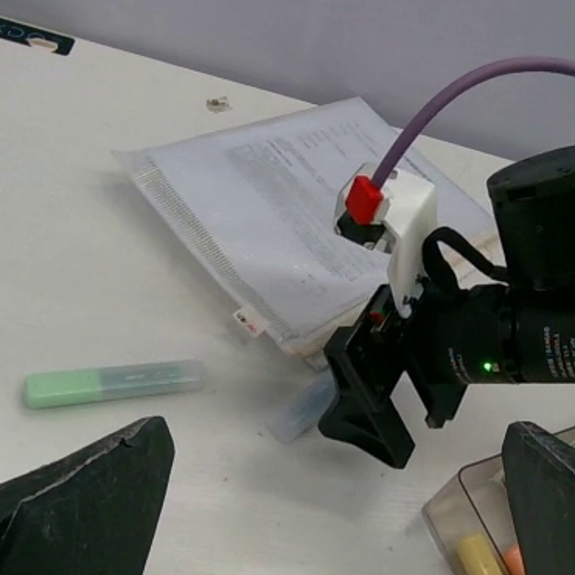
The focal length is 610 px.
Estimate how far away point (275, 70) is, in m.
0.672
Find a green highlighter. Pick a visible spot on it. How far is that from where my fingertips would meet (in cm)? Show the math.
Where the fingertips would meet: at (334, 434), depth ≈ 14.9 cm
Green highlighter: at (112, 383), depth ≈ 41.2 cm
Ahead = object depth - fingertip depth = 41.2 - 14.9 = 26.3 cm
Right of the fingertips ≈ -16.0 cm
Down from the fingertips ≈ -0.5 cm
Distance = sqrt(ahead^2 + right^2 + down^2) = sqrt(26.3^2 + (-16.0)^2 + (-0.5)^2) = 30.8 cm
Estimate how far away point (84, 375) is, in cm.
40.9
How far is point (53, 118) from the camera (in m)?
0.551
